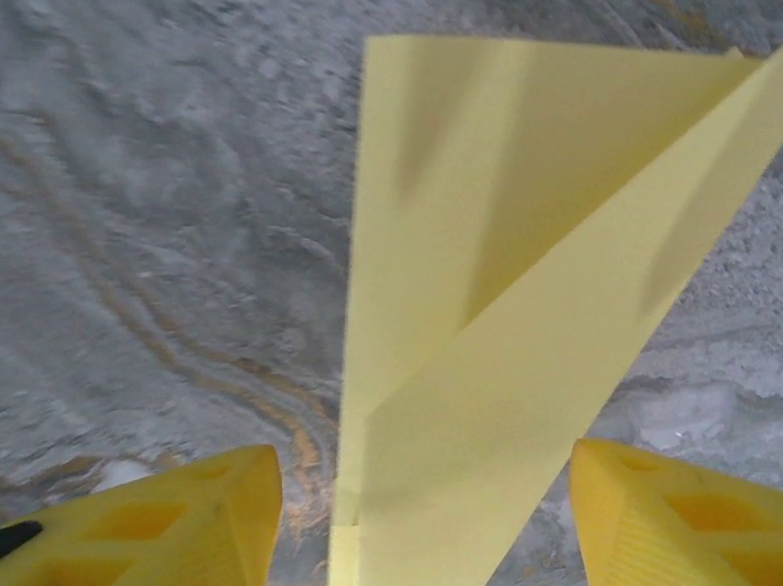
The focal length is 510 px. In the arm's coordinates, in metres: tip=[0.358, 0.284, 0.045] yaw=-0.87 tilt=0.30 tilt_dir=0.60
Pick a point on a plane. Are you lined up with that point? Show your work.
Plane: pixel (525, 354)
Where the gripper would land: (422, 414)
Error right in the image ~ 0.023 m
Error up in the image ~ 0.013 m
Image right, in the arm's axes = (cos(yaw), sin(yaw)) = (cos(-0.87), sin(-0.87)) = (0.645, -0.764)
Image up, in the arm's axes = (-sin(yaw), cos(yaw)) = (0.764, 0.645)
Move = error right * image right + error up * image up = 0.023 * (0.645, -0.764) + 0.013 * (0.764, 0.645) = (0.025, -0.009) m
Goal = tip + move = (0.358, 0.284) + (0.025, -0.009) = (0.383, 0.275) m
Distance to move = sqrt(0.025**2 + (-0.009)**2) = 0.027 m
Lined up (within 0.02 m)? 0.027 >= 0.02, so no
